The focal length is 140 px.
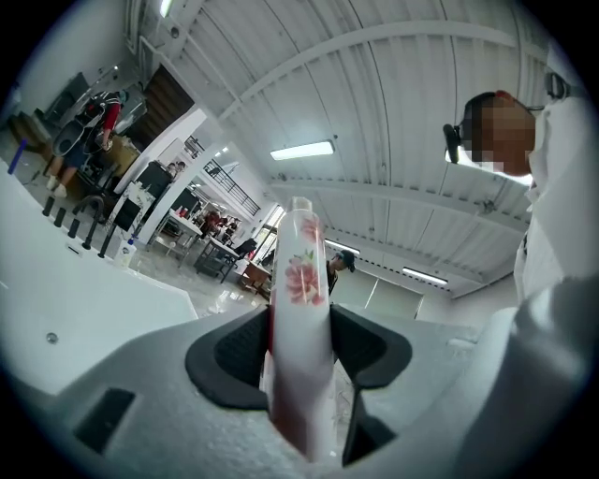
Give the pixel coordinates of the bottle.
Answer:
(301,310)

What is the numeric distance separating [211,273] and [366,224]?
3841 mm

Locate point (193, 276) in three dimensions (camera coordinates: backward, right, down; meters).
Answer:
(-2.287, -2.022, 0.777)

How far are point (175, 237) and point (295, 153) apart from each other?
9.521ft

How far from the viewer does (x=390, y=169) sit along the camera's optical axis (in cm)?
166.9

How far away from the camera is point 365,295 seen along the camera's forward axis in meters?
4.684

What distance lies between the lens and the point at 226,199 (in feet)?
16.930

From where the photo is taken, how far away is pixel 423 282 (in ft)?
12.837

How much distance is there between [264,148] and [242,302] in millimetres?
3324

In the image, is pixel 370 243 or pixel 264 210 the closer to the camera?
pixel 370 243

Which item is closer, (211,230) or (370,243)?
(370,243)

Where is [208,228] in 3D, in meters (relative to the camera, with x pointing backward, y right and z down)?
(-3.976, -2.833, -0.223)

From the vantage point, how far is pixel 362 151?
5.505 feet

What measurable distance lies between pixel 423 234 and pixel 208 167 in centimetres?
856.5

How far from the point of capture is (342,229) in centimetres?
406.3

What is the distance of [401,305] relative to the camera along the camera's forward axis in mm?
4016

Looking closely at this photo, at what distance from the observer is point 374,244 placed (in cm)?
353.5

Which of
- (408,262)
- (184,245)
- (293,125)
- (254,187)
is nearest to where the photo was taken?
(293,125)
